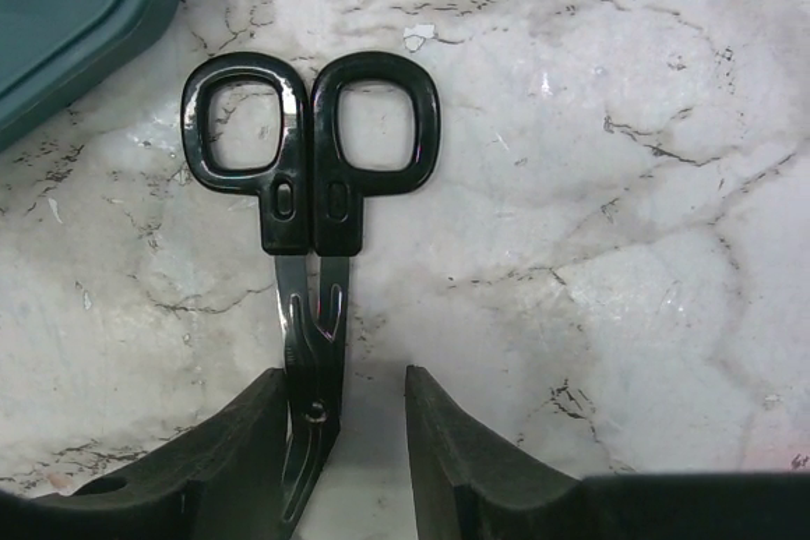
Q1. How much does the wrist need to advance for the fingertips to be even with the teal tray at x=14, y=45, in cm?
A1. 5.2 centimetres

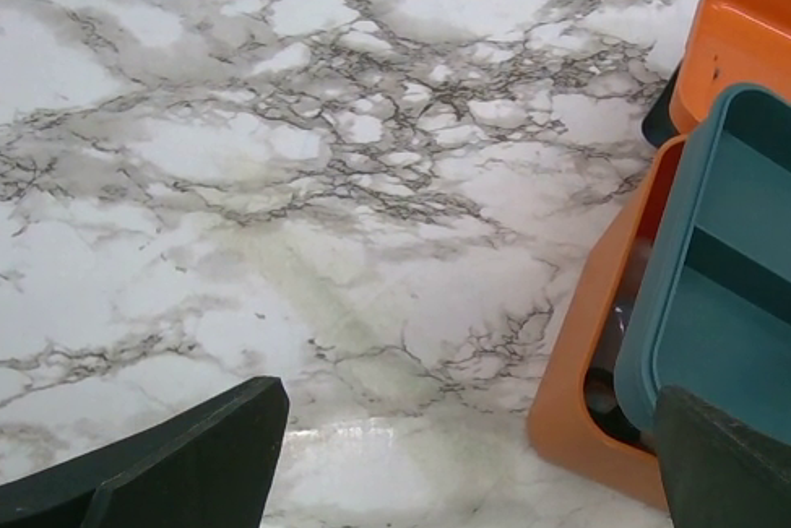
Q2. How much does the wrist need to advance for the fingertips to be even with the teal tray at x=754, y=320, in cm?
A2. 8.9 centimetres

